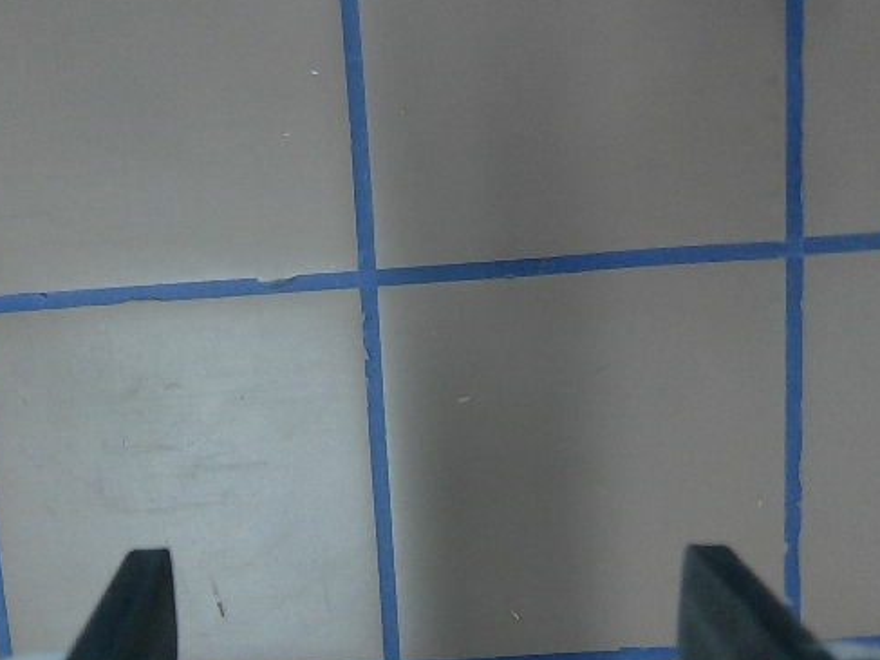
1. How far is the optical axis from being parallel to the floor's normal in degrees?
7
